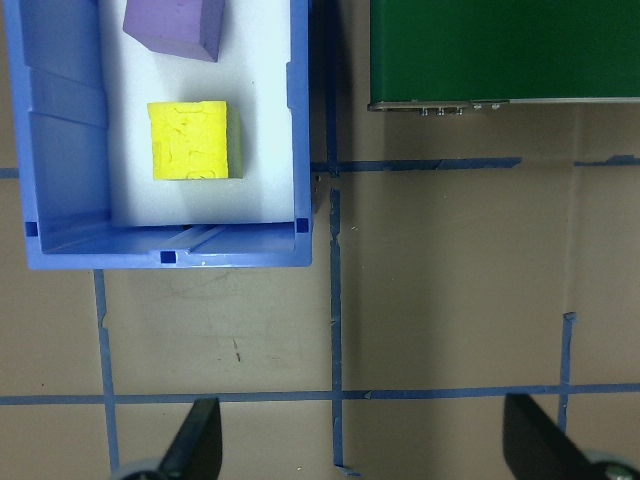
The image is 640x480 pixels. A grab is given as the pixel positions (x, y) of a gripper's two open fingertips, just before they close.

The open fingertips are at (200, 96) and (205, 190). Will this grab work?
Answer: Yes

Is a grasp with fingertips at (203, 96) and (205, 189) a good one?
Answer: Yes

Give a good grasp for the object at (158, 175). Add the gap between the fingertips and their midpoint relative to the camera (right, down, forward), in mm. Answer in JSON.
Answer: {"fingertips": [[194, 96], [201, 190]], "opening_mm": 78, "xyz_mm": [-106, -81, 390]}

